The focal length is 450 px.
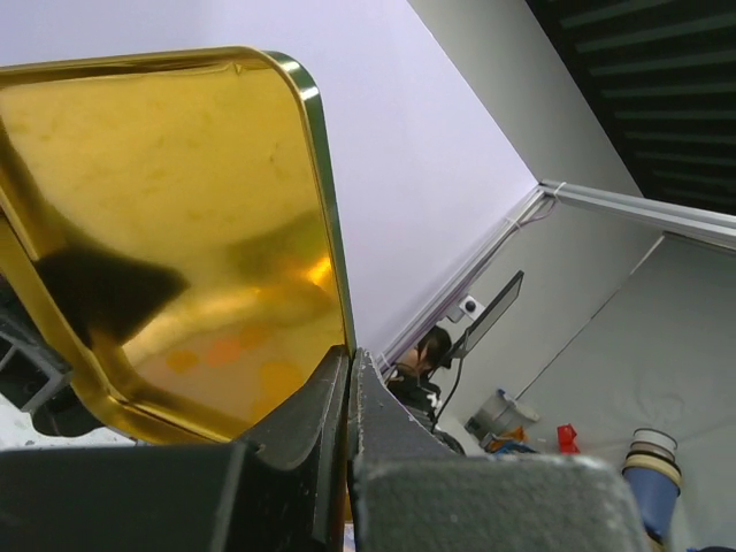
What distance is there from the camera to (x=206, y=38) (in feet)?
2.294

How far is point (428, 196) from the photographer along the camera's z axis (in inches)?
35.34

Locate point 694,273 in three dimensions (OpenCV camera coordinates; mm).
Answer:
(2049, -42, 2851)

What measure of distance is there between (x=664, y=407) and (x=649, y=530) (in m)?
0.699

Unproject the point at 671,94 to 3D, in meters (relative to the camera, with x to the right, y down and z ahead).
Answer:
(1.504, -0.941, 2.255)

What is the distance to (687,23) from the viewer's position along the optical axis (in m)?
1.910

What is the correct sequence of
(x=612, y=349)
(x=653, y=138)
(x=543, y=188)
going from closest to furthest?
1. (x=543, y=188)
2. (x=653, y=138)
3. (x=612, y=349)

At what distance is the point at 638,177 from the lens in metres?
2.876

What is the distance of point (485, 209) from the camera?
95.0 centimetres

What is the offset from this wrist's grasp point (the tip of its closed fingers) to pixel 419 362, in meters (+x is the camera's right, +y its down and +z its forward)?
(0.187, 0.315, 1.689)

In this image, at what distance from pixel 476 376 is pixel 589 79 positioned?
1.951m

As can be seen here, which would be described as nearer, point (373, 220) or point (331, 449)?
point (331, 449)

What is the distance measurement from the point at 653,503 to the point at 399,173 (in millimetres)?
2140

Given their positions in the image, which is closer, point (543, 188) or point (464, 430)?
point (543, 188)

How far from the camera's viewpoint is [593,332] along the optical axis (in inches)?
121.03

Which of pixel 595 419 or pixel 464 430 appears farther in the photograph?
pixel 464 430

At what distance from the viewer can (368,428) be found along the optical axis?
0.081 meters

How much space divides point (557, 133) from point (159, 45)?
2457 millimetres

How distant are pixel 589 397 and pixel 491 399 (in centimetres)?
62.6

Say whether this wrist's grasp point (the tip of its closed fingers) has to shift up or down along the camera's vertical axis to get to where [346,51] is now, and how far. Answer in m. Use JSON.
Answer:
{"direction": "up", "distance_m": 0.422}

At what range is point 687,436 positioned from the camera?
226.7 centimetres

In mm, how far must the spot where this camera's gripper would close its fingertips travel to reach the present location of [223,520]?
116

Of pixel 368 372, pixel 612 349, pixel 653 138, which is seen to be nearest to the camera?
pixel 368 372

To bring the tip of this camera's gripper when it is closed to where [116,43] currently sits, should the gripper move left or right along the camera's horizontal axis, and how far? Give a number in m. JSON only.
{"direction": "left", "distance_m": 0.379}

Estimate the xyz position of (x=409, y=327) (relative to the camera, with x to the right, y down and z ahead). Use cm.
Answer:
(7.3, 10.1, 95.4)

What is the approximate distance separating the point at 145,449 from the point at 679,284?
3.463 meters

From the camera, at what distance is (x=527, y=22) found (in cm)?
242.0
